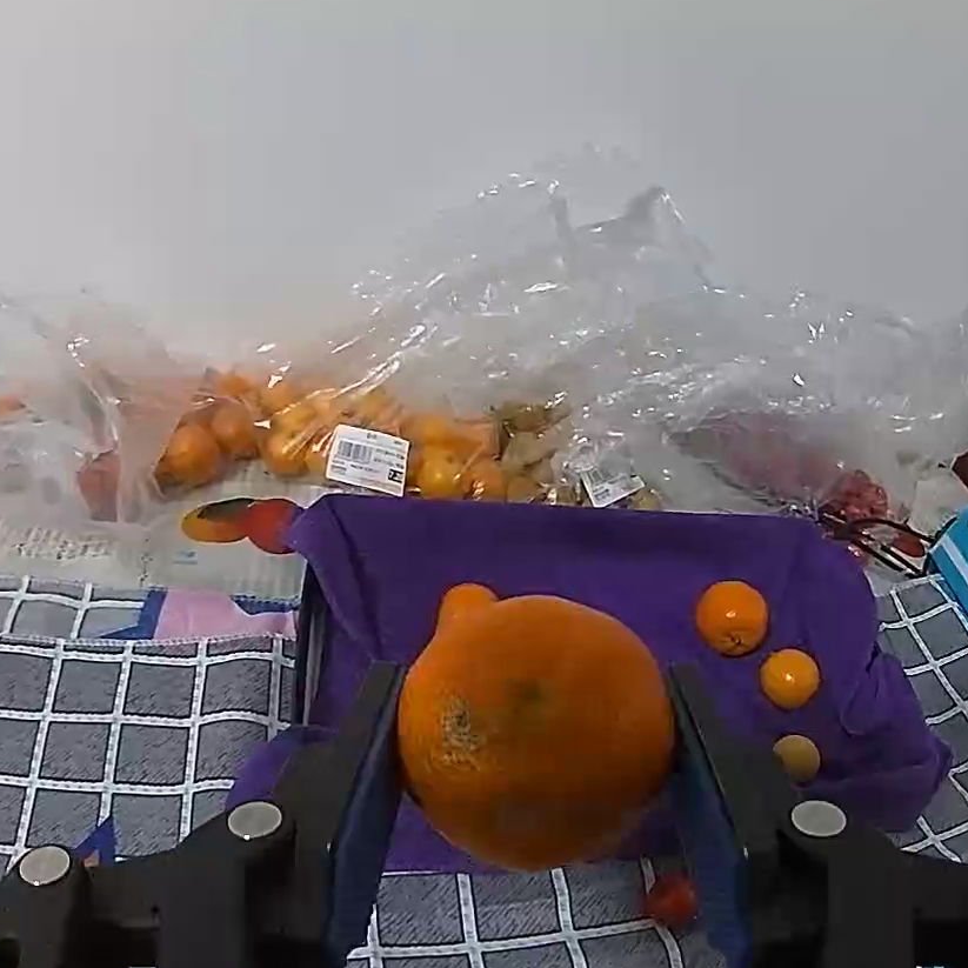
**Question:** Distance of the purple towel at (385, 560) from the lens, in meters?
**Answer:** Approximately 0.411 meters.

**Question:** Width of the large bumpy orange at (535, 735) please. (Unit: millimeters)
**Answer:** Somewhere near 39 millimeters.

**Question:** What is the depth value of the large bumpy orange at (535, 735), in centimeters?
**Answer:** Approximately 9.2 centimeters.

